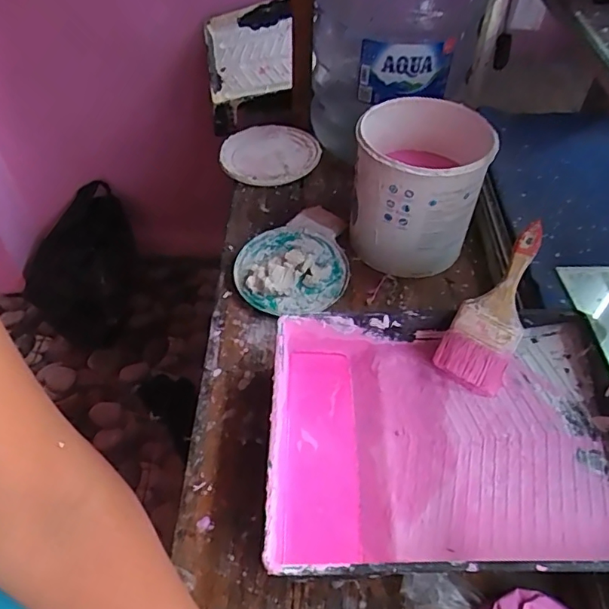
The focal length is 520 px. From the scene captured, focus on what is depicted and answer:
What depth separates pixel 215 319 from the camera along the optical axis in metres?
0.702

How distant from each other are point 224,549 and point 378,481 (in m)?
0.167

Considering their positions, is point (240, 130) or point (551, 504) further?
point (240, 130)

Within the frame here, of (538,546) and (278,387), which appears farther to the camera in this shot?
(278,387)

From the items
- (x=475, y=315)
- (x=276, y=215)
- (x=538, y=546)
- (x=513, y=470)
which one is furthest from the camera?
(x=276, y=215)

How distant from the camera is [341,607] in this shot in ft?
1.566

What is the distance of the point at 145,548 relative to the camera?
0.300 metres

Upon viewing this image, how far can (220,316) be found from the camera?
27.69 inches

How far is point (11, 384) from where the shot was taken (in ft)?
0.746

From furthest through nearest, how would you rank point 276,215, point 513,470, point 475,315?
point 276,215 → point 475,315 → point 513,470

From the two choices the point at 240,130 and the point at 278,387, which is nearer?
the point at 278,387

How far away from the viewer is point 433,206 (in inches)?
25.81

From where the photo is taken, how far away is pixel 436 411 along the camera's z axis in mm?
562

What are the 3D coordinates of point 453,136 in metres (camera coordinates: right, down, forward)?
(0.211, -0.239, 0.739)

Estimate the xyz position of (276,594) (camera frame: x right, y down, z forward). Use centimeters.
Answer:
(-2.6, 26.9, 48.3)

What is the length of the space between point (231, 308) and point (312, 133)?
0.421 m

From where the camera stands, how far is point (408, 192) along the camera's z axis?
0.646 metres

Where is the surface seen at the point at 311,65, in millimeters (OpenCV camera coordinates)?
(12, -405, 884)

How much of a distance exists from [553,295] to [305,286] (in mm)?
321

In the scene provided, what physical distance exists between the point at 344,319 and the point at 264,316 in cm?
13.9

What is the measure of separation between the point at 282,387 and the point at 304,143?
574mm

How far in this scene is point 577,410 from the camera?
0.543 m

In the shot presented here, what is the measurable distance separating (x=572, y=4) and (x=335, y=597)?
675 mm
